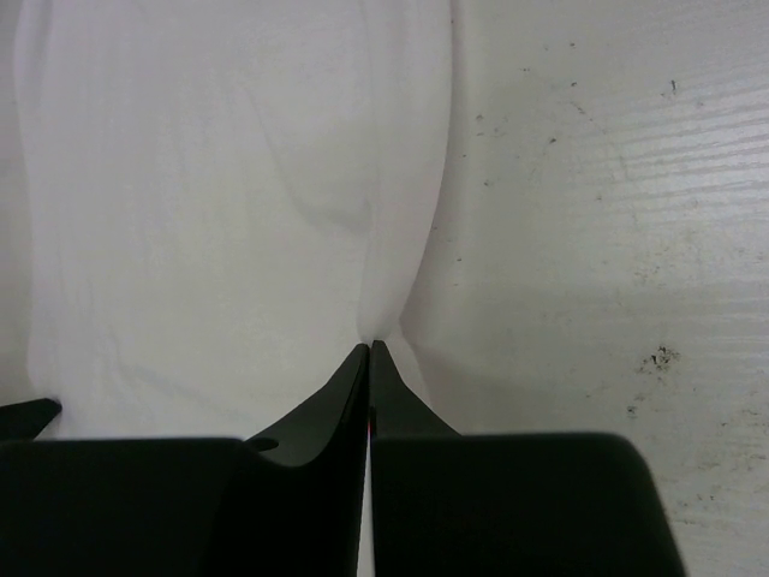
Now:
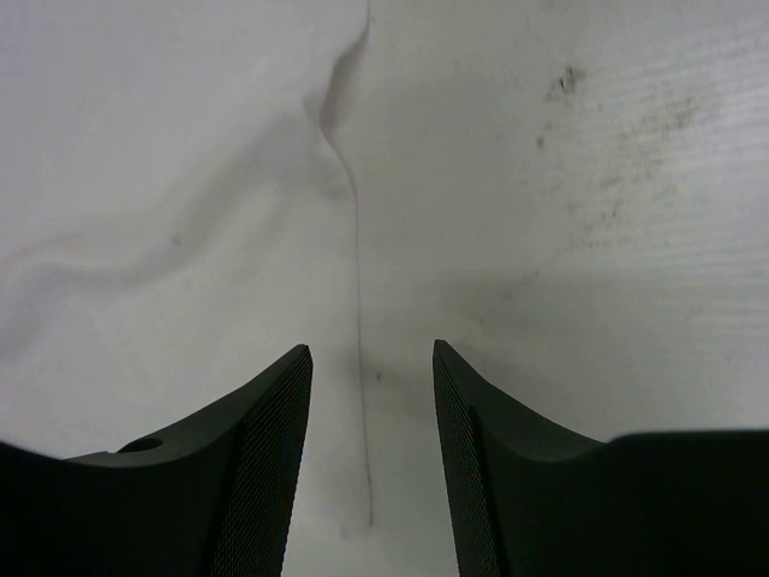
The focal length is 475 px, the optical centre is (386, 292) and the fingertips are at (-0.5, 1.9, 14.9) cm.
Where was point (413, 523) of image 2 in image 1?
out of view
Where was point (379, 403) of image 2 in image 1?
out of view
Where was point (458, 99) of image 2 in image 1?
[545, 351]
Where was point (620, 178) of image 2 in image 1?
[718, 464]
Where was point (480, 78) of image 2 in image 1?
[568, 336]
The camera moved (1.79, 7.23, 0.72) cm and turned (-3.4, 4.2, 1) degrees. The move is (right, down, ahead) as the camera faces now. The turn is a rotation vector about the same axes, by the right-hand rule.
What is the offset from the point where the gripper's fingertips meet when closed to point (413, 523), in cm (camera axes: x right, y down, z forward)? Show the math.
Match in image 1: out of view, so can't triangulate
Depth by eye ≈ 17.9 cm
Right of the camera = (x − centre x) × depth ÷ focal length = (413 − 386) × 17.9 ÷ 475 = 1.0 cm
Down from the camera = (y − centre y) × depth ÷ focal length = (523 − 292) × 17.9 ÷ 475 = 8.7 cm
From the fingertips = (right, down, depth) − fingertips = (1.0, 8.7, 17.9) − (-0.5, 1.9, 14.9) = (1.5, 6.8, 3.0) cm
Between the fingers? no
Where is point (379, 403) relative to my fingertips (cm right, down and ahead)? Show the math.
Match in image 1: out of view, so can't triangulate
Depth by eye ≈ 17.9 cm
Right of the camera = (x − centre x) × depth ÷ focal length = (379 − 386) × 17.9 ÷ 475 = -0.3 cm
Down from the camera = (y − centre y) × depth ÷ focal length = (403 − 292) × 17.9 ÷ 475 = 4.2 cm
From the fingertips = (right, down, depth) − fingertips = (-0.3, 4.2, 17.9) − (-0.5, 1.9, 14.9) = (0.2, 2.3, 3.0) cm
Between the fingers? no
